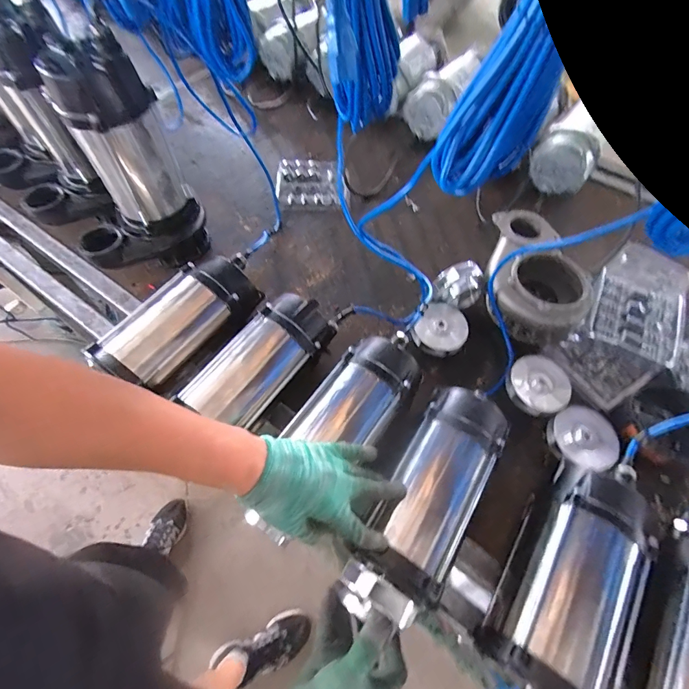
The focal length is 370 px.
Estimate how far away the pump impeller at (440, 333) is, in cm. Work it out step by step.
Opposite edges: (458, 309), (427, 353)
Physical size: about 9.6 cm
Apparent size = sqrt((458 - 427)^2 + (353 - 309)^2) = 54 px
Distance = focal length * physical size / apparent size = 370 * 9.6 / 54 = 65.8 cm
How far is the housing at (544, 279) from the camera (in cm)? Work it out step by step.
Opposite edges: (531, 211), (531, 345)
Physical size: about 25.4 cm
Apparent size = 345 - 211 = 134 px
Distance = focal length * physical size / apparent size = 370 * 25.4 / 134 = 70.1 cm
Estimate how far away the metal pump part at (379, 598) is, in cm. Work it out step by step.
Opposite edges: (339, 577), (410, 625)
Physical size: about 9.5 cm
Apparent size = sqrt((410 - 339)^2 + (625 - 577)^2) = 86 px
Distance = focal length * physical size / apparent size = 370 * 9.5 / 86 = 40.9 cm
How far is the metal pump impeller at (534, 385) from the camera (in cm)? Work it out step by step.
Opposite edges: (505, 385), (571, 385)
Physical size: about 10.8 cm
Apparent size = 571 - 505 = 66 px
Distance = focal length * physical size / apparent size = 370 * 10.8 / 66 = 60.5 cm
